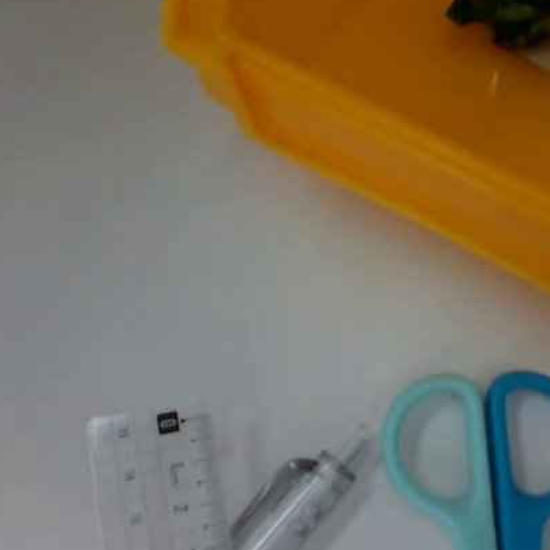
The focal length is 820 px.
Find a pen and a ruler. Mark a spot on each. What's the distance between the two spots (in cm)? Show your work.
Pen: pixel (294, 505), depth ≈ 21.3 cm
Ruler: pixel (157, 489), depth ≈ 21.5 cm
Gap across the image ≈ 3.6 cm
Depth gap = 21.5 - 21.3 = 0.2 cm
Straight-line distance = sqrt(gap across the image^2 + depth gap^2) = sqrt(3.6^2 + 0.2^2) = 3.6 cm
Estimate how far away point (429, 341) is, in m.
0.225
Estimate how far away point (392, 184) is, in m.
0.202
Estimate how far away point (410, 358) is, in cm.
22.4
